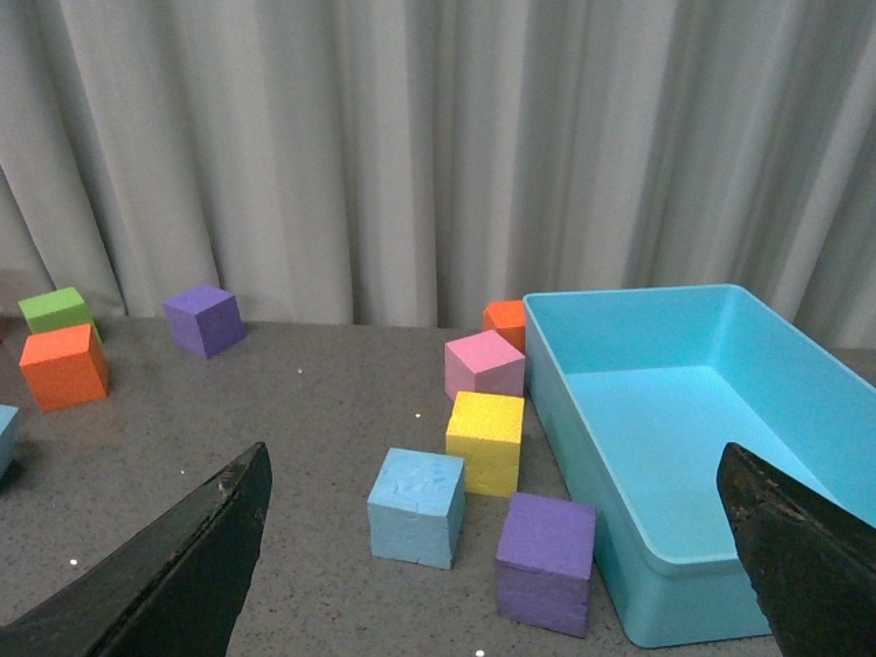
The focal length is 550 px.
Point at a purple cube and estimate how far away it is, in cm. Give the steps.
Position in the image: (545, 544)
Edges: (537, 626), (550, 498)
Apparent span = √((550 − 537)² + (626 − 498)²) = 129 px
Actual span ≈ 8.2 cm
Distance = focal length × actual span / apparent span = 550 × 8.2 / 129 = 35.0 cm
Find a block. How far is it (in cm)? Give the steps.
Position in the image: (418, 493)
Edges: (406, 560), (426, 454)
Apparent span = √((426 − 406)² + (560 − 454)²) = 108 px
Actual span ≈ 7.8 cm
Distance = focal length × actual span / apparent span = 550 × 7.8 / 108 = 39.7 cm
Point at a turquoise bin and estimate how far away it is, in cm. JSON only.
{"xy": [646, 379], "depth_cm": 59.9}
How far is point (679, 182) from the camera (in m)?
0.659
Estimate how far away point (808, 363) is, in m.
0.476
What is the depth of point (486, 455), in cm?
43.6
